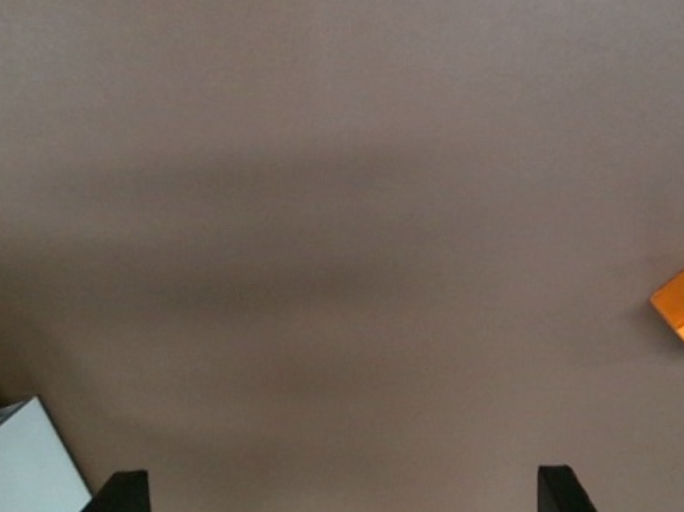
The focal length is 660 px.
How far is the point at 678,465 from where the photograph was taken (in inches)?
23.25

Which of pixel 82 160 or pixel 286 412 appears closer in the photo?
pixel 82 160

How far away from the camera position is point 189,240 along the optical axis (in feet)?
1.969

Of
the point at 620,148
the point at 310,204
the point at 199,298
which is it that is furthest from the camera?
the point at 199,298

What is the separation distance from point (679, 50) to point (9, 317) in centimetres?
64.1

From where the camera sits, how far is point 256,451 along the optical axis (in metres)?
0.654

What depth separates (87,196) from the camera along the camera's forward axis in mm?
604

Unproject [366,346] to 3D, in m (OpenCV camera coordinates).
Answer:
(0.023, 0.082, 0.604)

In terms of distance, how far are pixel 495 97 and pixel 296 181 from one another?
0.181 meters

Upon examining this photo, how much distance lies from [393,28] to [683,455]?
46.1 centimetres

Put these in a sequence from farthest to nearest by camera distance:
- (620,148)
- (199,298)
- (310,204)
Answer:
1. (199,298)
2. (310,204)
3. (620,148)

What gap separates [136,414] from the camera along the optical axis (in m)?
0.662

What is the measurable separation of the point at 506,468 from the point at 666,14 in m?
0.421

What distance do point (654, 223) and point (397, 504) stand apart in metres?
0.360

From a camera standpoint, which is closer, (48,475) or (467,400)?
(467,400)

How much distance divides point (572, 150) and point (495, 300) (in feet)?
0.472

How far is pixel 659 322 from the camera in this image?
55.4 centimetres

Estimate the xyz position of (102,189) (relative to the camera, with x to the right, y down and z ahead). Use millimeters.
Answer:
(-212, -59, 599)

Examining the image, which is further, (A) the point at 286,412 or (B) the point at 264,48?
(A) the point at 286,412

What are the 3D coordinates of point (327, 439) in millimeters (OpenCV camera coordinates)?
(-13, 176, 639)

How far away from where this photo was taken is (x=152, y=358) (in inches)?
25.23

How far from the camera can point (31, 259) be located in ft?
2.068

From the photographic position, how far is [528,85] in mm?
515
